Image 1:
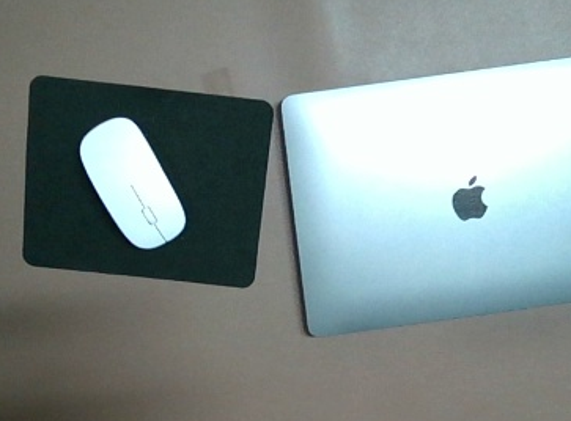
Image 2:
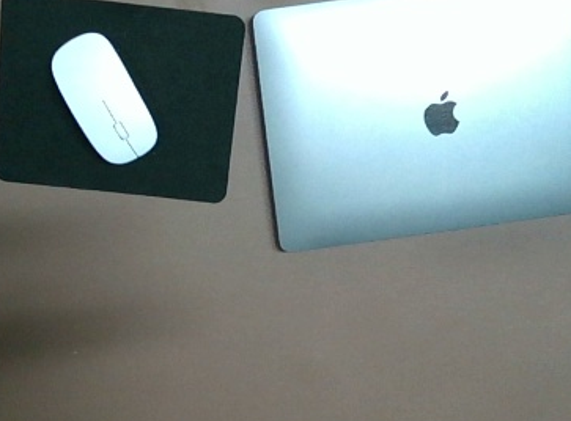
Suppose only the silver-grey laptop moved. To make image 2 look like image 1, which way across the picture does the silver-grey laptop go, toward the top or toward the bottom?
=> toward the bottom
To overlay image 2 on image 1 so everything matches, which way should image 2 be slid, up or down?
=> down
